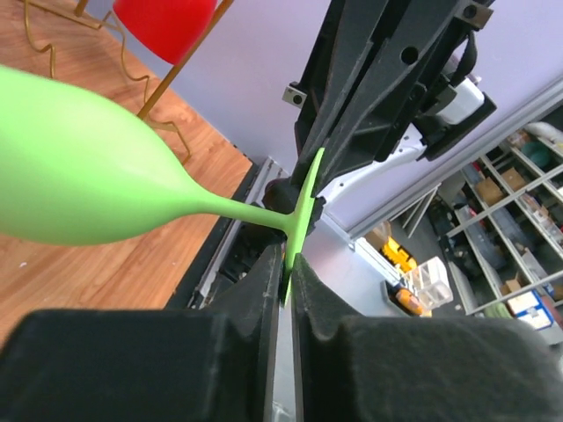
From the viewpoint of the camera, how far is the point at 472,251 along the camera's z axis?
14.987 feet

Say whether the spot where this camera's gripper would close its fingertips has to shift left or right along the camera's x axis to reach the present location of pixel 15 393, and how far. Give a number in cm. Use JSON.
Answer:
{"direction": "left", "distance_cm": 2.3}

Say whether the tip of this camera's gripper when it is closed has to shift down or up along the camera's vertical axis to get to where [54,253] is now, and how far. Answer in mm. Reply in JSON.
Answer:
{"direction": "down", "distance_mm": 22}

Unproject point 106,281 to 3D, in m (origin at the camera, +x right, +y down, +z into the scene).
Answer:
(-0.196, 0.074, 0.372)

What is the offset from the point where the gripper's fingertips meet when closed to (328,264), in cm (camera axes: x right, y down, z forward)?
(9.1, 9.0, 59.4)

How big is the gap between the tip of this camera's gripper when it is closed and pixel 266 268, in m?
0.03

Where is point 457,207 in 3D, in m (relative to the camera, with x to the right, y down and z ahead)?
(2.584, -0.094, 5.163)

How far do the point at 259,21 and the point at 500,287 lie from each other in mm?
4364

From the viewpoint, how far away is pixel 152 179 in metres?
0.14

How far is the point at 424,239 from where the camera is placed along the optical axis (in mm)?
4501

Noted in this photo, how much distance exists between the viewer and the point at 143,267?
41.5cm

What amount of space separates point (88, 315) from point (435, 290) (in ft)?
7.23

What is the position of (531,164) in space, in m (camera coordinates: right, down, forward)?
(2.963, -0.597, 4.107)

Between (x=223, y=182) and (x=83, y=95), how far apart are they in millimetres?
509

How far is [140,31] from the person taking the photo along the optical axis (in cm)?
33.7

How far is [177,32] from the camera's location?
35.1 centimetres

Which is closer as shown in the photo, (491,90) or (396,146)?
(396,146)

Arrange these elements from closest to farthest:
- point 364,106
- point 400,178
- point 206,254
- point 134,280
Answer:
point 364,106, point 134,280, point 206,254, point 400,178

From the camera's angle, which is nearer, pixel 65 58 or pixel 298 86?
pixel 298 86

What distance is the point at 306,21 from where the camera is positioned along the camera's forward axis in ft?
2.22

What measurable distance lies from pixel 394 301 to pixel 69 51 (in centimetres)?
82.9

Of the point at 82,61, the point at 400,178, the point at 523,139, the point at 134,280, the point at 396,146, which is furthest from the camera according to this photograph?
the point at 523,139

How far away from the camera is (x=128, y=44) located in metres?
0.70

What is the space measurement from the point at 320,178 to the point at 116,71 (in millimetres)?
610

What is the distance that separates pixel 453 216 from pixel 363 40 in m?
5.56

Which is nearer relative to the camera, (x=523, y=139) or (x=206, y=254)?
(x=206, y=254)

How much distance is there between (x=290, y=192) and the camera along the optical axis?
1.631ft
